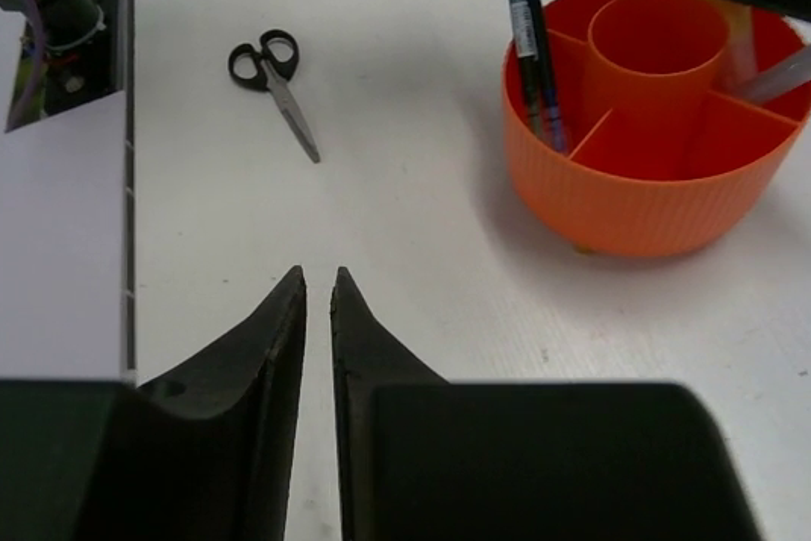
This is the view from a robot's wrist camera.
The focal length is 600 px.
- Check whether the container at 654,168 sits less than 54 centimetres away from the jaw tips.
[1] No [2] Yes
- 2
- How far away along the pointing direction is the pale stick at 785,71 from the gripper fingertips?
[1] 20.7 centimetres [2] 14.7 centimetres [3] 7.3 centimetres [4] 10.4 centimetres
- 2
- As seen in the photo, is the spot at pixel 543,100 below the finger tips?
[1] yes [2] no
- 2
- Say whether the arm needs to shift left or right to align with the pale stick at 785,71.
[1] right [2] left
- 1
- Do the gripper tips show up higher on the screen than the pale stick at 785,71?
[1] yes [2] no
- 2
